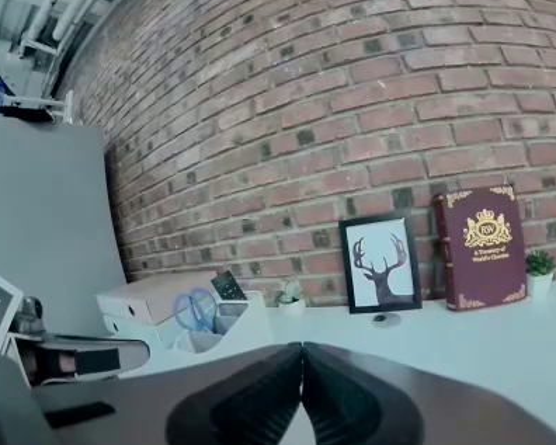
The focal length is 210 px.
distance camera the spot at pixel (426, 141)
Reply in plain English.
From the viewpoint of this photo, the spot at pixel (426, 141) is 36.6 centimetres away.
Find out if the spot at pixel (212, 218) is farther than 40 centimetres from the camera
yes
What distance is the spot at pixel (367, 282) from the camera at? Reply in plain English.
The camera's distance to the spot at pixel (367, 282) comes out to 40.9 centimetres.
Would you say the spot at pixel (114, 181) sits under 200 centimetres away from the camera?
yes
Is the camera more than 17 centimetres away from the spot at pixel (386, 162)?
yes
